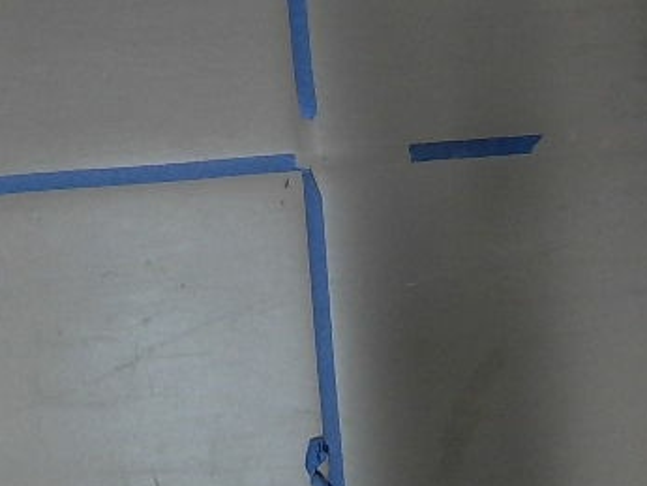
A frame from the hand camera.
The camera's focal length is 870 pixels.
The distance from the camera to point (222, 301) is 19.7 inches.
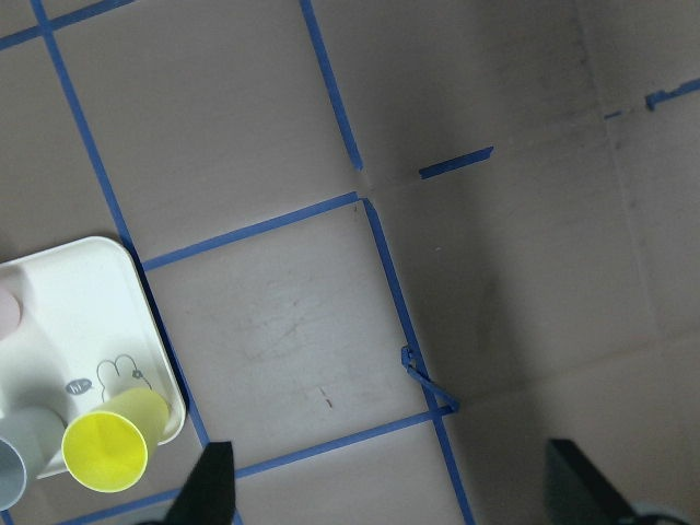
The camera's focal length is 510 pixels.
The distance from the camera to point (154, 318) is 20.2 inches.
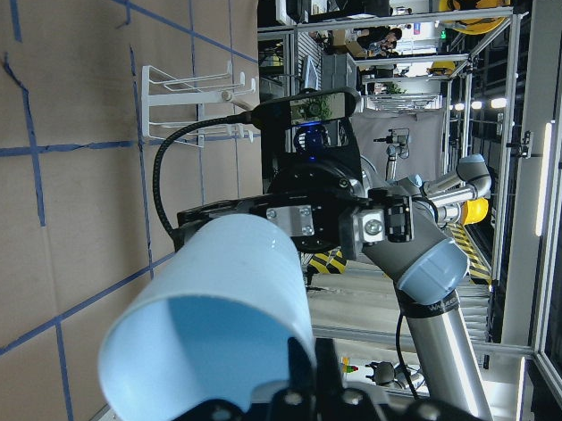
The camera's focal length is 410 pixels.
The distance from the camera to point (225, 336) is 7.9 inches.
